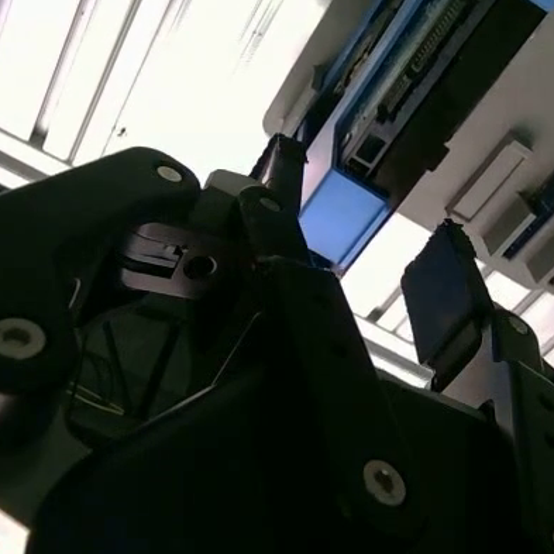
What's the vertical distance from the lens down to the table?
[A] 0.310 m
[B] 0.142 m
[A]
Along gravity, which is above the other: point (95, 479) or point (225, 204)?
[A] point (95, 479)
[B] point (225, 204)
[A]
